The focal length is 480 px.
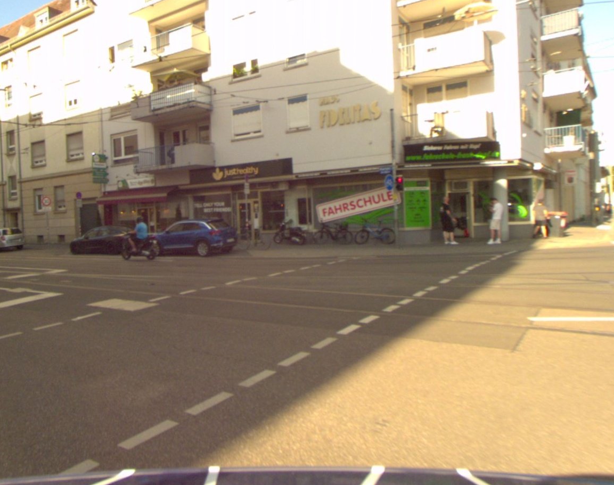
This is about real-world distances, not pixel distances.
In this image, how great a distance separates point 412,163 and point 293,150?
4975mm

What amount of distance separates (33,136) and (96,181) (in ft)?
28.7

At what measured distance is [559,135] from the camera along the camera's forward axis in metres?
27.9

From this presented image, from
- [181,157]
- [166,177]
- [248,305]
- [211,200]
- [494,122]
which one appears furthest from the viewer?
[211,200]

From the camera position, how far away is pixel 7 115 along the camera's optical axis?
1254 inches

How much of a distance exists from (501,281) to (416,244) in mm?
9990

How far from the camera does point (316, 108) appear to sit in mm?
20742

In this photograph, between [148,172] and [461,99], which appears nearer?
[461,99]

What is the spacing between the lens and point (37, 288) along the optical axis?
11053 mm

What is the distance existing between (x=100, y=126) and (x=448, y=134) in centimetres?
1940

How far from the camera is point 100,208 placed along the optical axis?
90.4 feet

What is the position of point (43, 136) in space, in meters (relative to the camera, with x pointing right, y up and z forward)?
(-17.88, 7.18, 29.86)

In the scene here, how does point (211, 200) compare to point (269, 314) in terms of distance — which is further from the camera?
point (211, 200)

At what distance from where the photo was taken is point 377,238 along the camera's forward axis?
2129cm

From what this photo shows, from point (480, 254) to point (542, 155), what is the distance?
11044 millimetres

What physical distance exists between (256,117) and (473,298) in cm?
1578

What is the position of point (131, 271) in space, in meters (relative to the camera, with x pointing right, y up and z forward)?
(-5.54, -0.90, 14.45)

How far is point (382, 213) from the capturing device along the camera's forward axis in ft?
70.4

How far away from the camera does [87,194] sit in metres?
28.1

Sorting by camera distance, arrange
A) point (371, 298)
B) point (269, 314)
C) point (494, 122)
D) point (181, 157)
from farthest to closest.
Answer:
point (181, 157) > point (494, 122) > point (371, 298) > point (269, 314)

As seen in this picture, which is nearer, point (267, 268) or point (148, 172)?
point (267, 268)

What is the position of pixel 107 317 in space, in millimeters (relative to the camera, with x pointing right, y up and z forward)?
(-3424, -1282, 7817)

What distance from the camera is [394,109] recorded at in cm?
1939
